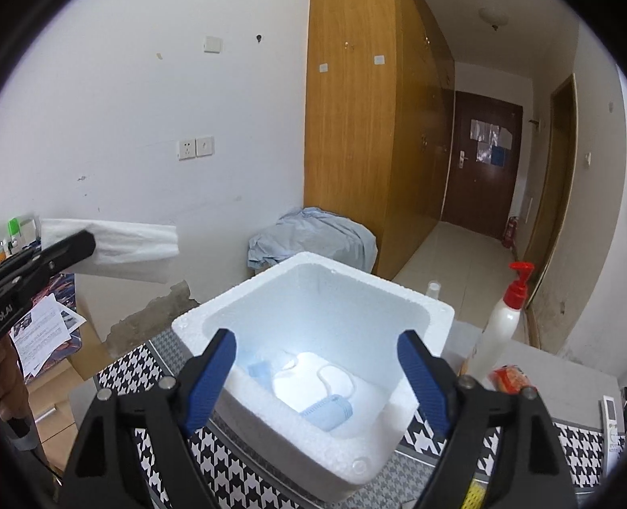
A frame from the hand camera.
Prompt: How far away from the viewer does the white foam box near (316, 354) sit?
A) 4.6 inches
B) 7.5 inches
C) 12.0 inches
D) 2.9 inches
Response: C

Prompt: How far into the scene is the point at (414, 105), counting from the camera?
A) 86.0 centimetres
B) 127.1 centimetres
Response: B

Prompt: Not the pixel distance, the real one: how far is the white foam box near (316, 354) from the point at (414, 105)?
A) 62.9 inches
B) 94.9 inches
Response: A

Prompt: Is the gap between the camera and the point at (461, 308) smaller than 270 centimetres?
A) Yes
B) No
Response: A

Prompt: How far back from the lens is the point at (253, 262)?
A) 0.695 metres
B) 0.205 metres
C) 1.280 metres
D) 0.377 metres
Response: C

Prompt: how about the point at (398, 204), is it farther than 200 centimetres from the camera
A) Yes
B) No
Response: B

